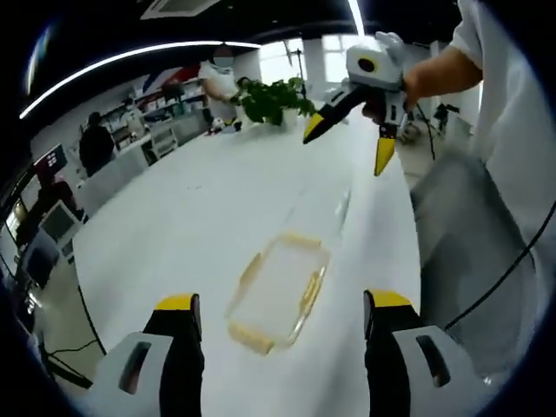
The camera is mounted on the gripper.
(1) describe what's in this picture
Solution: A wide-angle view over a white table in an office-like room, with a clear rectangular container or lid with yellowish clips on the table, open gripper fingers in the foreground, a second gripper held by a person at upper right, and a plant and people in the background.
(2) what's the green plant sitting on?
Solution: The green plant is on the far end of the white table.
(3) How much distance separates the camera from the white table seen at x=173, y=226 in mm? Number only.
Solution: 407
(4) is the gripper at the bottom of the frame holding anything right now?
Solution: No, its two yellow-tipped fingers are open with nothing between them.
